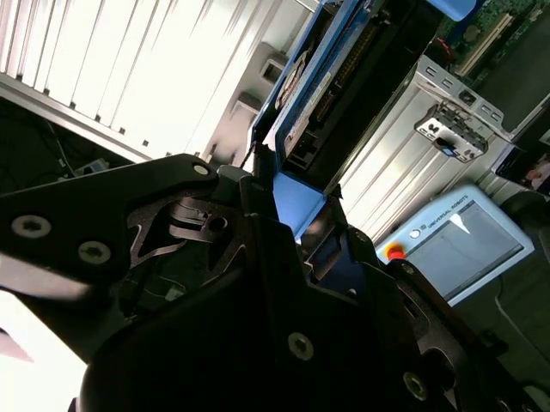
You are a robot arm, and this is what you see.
Query: Depth-wise, the spot at (120, 98) or the spot at (413, 210): which comes first?
Result: The spot at (120, 98)
Query: Verify: the spot at (96, 348) has smaller depth from the camera than the spot at (291, 209). (Y/N)
Result: Y
Query: Depth to the spot at (409, 122), please.
Result: 536 mm
Query: Need to know the nearer one: the spot at (67, 117) or the spot at (70, 167).
Result: The spot at (67, 117)
Query: Could you tell me how far apart the spot at (120, 98) and the spot at (96, 348) really are?
Result: 530 mm
